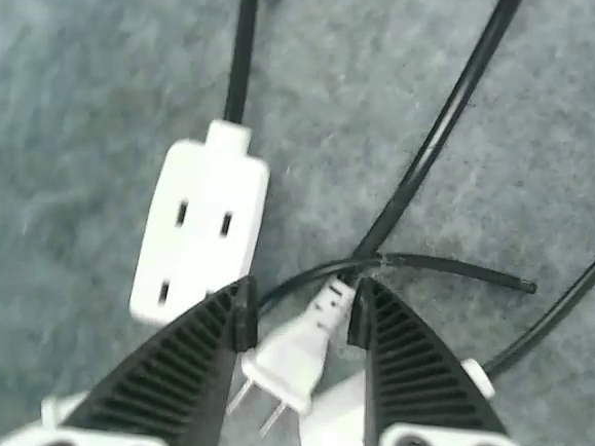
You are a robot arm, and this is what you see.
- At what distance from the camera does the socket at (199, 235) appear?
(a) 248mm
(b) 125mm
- b
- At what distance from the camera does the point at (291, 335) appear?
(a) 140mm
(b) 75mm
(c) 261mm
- a
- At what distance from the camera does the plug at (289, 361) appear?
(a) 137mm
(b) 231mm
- a
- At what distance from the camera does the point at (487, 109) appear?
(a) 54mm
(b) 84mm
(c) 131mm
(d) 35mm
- c
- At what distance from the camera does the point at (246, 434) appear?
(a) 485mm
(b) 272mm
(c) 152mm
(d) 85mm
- c
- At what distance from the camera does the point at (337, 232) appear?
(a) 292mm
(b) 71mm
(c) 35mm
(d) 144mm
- d
